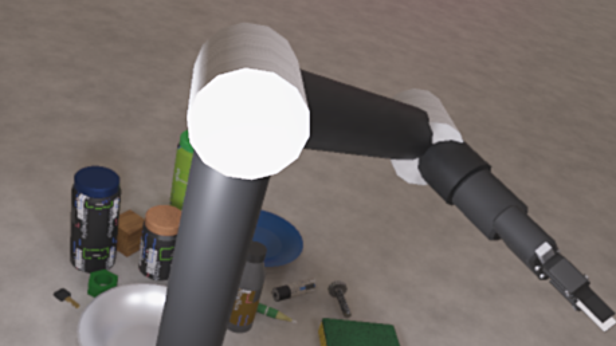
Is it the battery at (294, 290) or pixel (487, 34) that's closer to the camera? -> The battery at (294, 290) is closest.
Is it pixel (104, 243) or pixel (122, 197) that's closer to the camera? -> Pixel (104, 243) is closest.
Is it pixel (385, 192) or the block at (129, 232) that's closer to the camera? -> The block at (129, 232) is closest.
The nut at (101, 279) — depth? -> Its depth is about 85.5 cm.
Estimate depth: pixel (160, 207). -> 88.0 cm, roughly.
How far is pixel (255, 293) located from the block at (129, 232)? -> Just about 22.4 cm.
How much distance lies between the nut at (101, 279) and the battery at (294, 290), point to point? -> Looks like 28.0 cm.
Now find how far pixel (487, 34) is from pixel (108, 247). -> Roughly 195.3 cm in a straight line.
